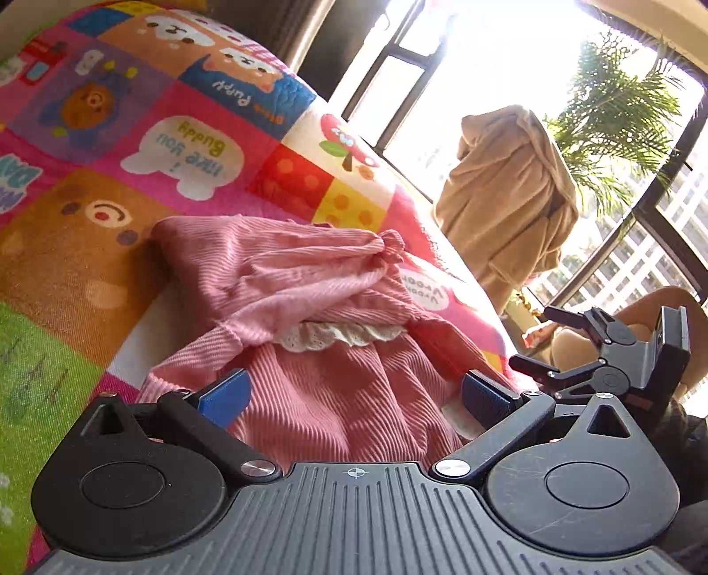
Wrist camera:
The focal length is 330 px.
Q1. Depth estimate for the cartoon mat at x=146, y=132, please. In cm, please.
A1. 33.9

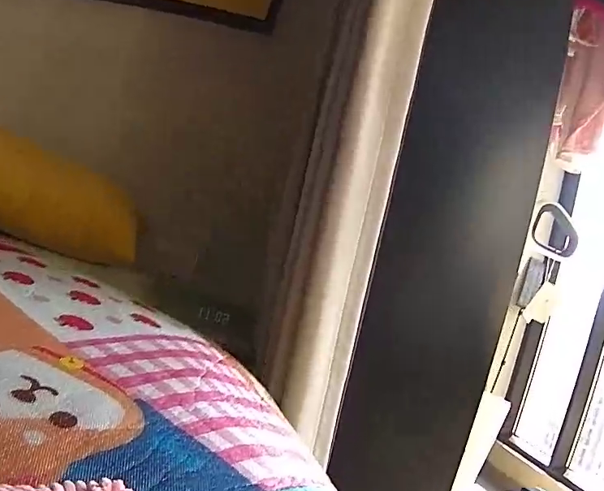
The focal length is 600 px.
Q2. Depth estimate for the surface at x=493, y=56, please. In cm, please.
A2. 89.0

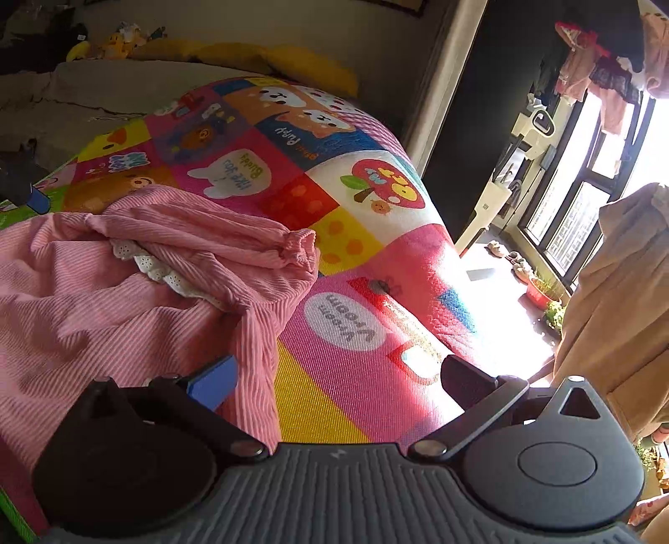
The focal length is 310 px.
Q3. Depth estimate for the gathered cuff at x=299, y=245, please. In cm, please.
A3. 30.4

